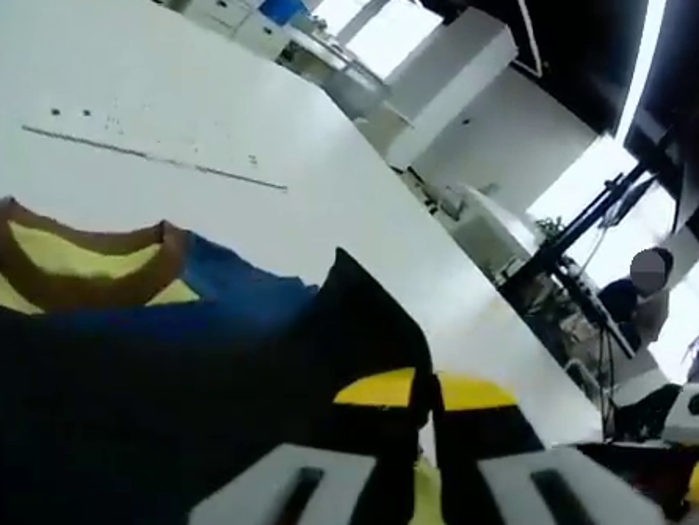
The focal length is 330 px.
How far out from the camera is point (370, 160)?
2.339 ft

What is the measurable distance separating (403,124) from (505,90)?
2260 mm

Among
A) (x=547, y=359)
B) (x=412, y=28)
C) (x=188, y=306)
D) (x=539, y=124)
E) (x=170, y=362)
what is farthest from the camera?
(x=412, y=28)

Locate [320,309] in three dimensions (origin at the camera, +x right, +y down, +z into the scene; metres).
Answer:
(-0.022, 0.034, 0.240)

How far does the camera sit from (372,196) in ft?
1.789

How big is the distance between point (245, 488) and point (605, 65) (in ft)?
14.105

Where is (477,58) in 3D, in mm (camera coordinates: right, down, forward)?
(1545, -2647, 3446)

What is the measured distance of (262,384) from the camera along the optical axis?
0.171 meters

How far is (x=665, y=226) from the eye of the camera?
3000mm

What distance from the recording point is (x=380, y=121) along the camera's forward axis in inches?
140.43

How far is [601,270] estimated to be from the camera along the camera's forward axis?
356.2 centimetres

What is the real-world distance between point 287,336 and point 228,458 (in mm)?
96

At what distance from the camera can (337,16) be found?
17.832 feet

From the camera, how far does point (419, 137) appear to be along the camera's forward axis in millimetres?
4195

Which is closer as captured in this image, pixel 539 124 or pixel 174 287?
pixel 174 287

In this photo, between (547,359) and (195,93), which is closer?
(195,93)

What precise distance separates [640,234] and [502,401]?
500.6cm

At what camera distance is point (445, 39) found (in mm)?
3619

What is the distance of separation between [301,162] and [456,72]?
13.372 feet

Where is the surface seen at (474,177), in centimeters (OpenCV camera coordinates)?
(187.3, -128.9, 464.6)

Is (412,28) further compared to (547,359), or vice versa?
(412,28)

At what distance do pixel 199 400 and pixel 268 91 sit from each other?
59.3 cm

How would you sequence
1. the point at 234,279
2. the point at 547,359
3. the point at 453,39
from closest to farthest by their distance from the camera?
the point at 234,279
the point at 547,359
the point at 453,39
